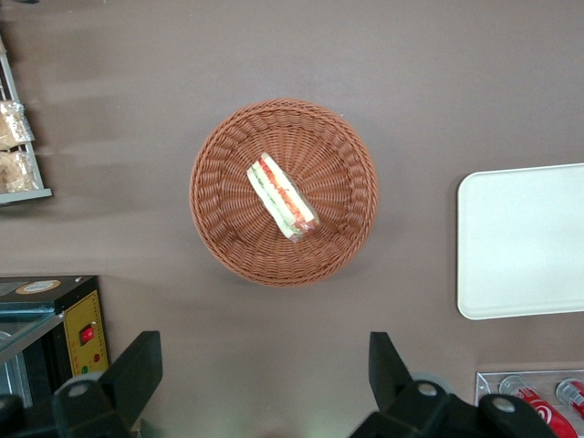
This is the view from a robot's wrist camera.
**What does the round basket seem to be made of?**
Wicker

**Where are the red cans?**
The red cans are in a clear container at the bottom right.

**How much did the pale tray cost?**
The photo can't show what the tray cost.

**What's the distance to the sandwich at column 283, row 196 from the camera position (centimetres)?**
50.3 centimetres

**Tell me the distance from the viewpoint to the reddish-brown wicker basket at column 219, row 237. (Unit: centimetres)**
58.3 centimetres

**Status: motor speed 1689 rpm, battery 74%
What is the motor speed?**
1689 rpm

